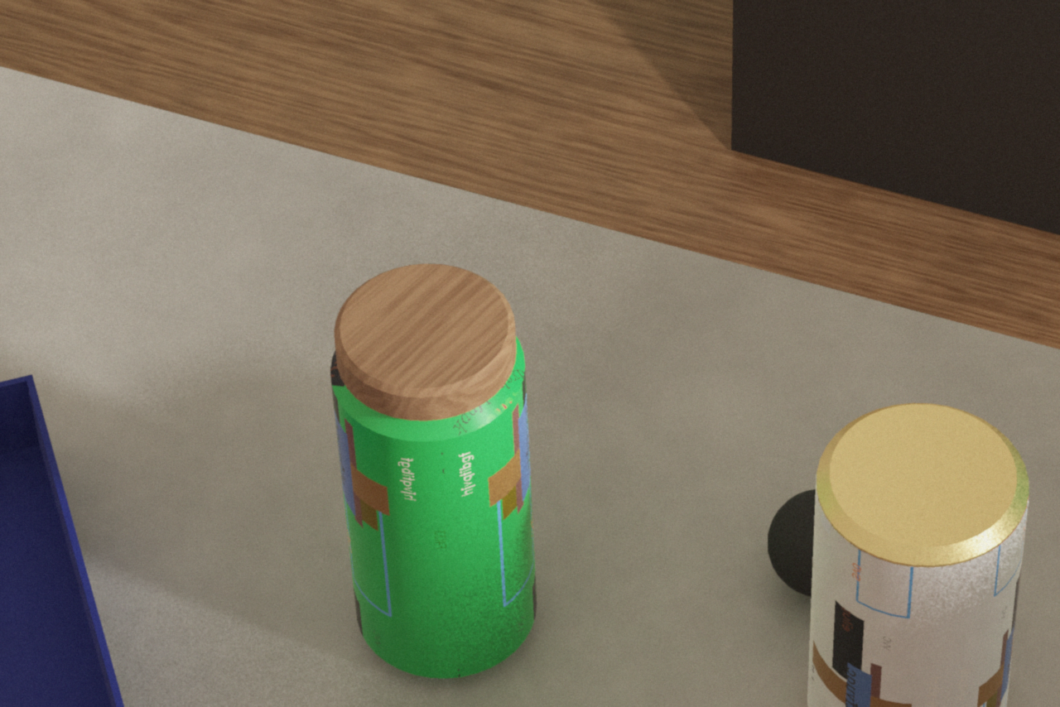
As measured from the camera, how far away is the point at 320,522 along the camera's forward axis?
129.6 cm

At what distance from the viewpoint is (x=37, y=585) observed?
1273mm

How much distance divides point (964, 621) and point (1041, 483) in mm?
160

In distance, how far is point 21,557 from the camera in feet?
4.206

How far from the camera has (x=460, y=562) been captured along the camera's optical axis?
1196 mm

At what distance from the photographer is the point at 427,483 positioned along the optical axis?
3.822 feet

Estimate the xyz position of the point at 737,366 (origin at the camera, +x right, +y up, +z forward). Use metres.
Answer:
(0.075, -0.005, 1.339)

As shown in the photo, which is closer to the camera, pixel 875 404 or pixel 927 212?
pixel 875 404

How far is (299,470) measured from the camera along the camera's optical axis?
1312 millimetres

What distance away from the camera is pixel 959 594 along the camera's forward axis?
3.731 feet

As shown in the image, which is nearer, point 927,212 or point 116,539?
point 116,539

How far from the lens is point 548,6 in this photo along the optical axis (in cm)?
270.6

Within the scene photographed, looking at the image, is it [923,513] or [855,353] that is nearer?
[923,513]

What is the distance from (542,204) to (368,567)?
1.370 m

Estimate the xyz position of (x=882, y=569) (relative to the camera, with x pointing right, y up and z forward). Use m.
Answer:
(0.108, -0.066, 1.131)

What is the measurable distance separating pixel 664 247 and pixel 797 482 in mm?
124

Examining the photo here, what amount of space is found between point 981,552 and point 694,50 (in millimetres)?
1569
